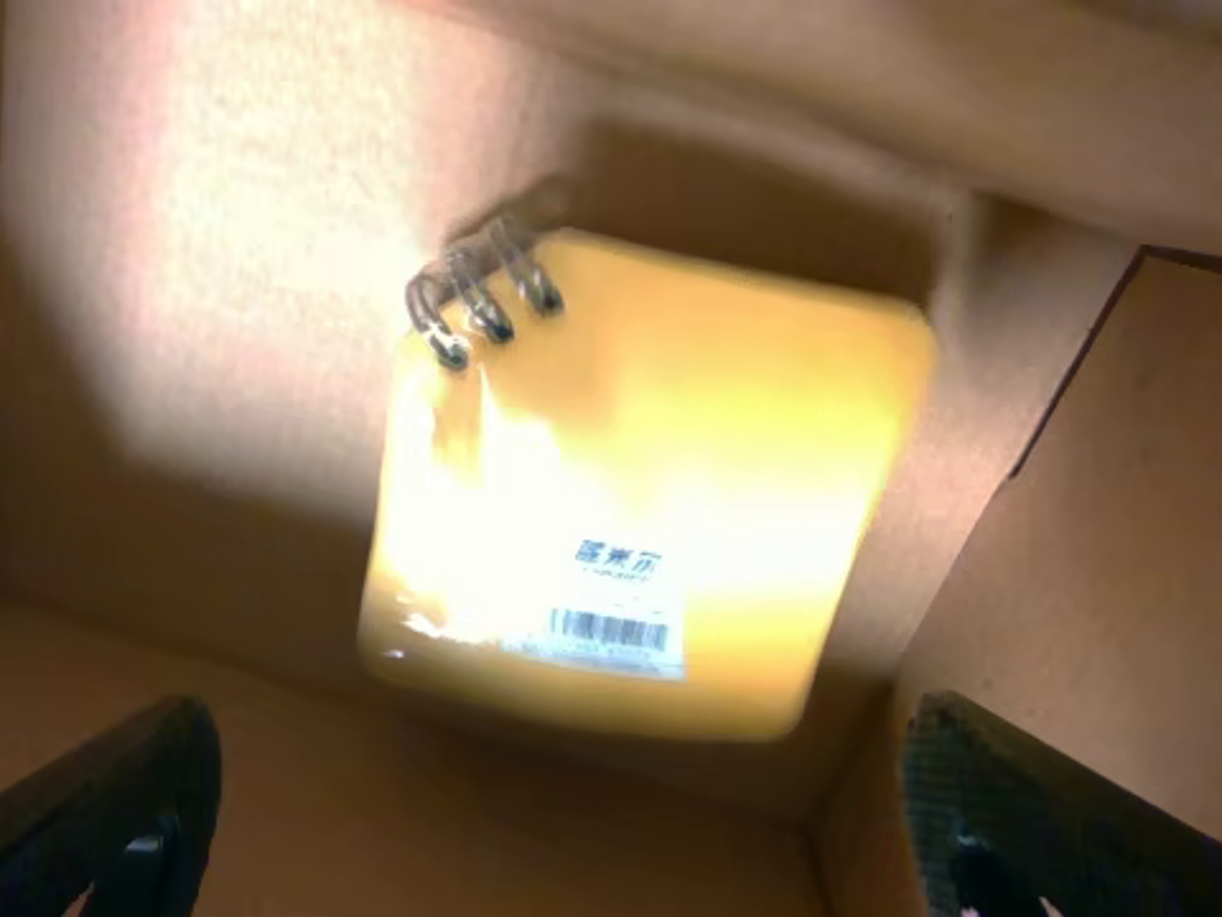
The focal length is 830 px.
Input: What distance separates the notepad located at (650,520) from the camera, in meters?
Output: Looks like 0.131 meters.
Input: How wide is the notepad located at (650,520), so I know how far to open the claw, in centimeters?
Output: roughly 7.7 centimeters
